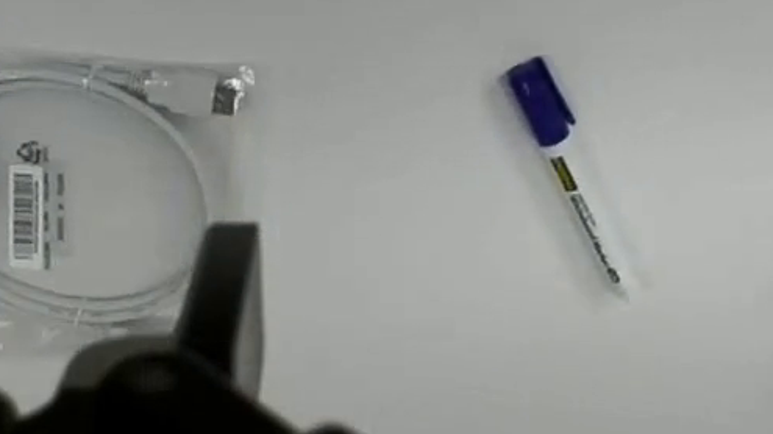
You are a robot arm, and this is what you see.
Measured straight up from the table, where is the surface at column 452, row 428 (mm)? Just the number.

0

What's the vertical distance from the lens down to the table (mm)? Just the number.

484

